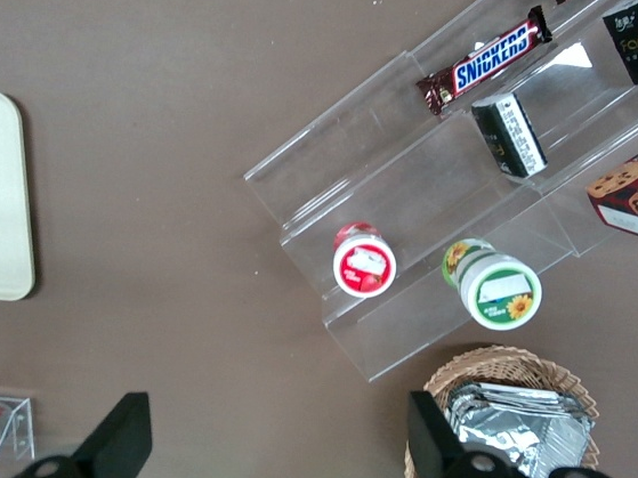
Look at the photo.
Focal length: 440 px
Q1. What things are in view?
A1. In view are a clear tiered stand, a Snickers bar, two small white-bottomed containers, some small dark boxes, a box with cookies pictured on it, a wicker basket with a silver packet, a pale rounded object, a clear plastic object and black gripper parts.

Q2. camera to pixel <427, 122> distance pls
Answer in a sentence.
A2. The depth is 52.1 cm.

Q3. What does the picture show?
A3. A robot's or hand-held gripper's camera looks down on a brown surface with a clear tiered stand of snacks and small containers, and a wicker basket nearby.

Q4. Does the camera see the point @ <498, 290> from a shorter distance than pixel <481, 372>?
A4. yes

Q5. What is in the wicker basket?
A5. A shiny silver foil packet is in the wicker basket.

